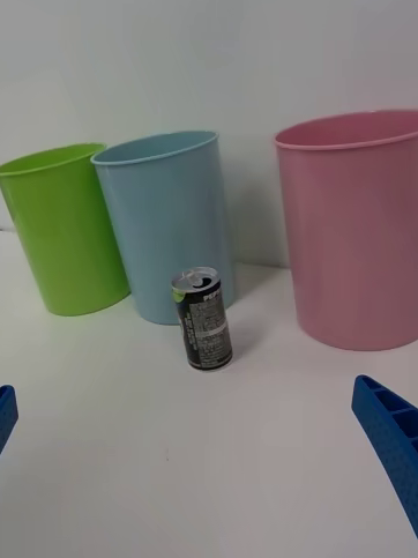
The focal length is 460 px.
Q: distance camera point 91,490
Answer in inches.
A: 15.0 in
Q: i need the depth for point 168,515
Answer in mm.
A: 351 mm
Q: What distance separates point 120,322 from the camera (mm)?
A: 627 mm
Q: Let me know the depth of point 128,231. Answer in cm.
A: 55.4 cm
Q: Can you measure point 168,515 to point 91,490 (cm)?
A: 7.4 cm
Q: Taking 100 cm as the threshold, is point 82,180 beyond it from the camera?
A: nope
